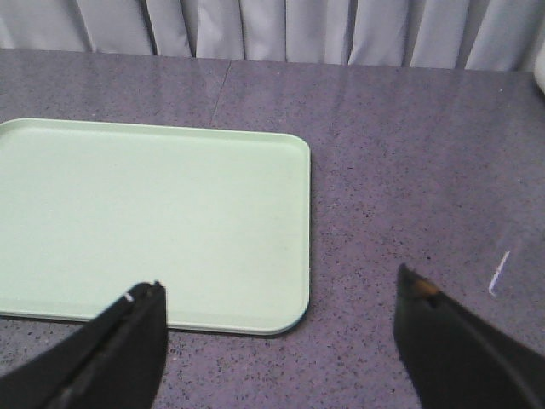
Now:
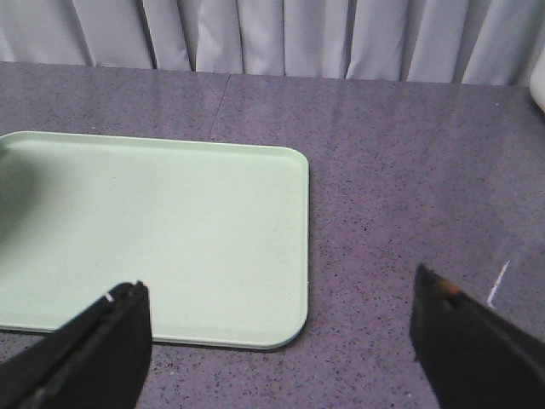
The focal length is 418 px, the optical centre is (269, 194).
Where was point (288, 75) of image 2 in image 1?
[289, 61]
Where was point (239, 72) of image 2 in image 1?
[240, 57]
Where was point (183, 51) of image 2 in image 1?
[183, 37]
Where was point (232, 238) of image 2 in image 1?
[234, 225]
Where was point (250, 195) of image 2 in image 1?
[252, 182]
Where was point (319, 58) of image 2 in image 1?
[321, 43]
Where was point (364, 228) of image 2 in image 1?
[365, 215]
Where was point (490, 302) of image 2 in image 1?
[491, 289]
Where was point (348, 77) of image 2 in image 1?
[351, 63]
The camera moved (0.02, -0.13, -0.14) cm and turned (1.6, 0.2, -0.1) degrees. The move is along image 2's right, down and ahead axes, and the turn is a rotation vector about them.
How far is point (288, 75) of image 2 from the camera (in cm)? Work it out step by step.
Match in image 1: (289, 61)
Lens distortion: small
With the camera's turn undone = (289, 61) rotated by (-1.6, -0.2, 0.1) degrees = (288, 74)
Parallax in y = 74 - 75 = -1 px, too small to triangulate
Depth ≈ 71.0 cm
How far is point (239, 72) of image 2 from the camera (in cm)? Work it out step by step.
Match in image 1: (240, 57)
Lens distortion: small
With the camera's turn undone = (240, 57) rotated by (-1.6, -0.2, 0.1) degrees = (239, 70)
Parallax in y = 70 - 72 = -2 px, too small to triangulate
Depth ≈ 71.3 cm
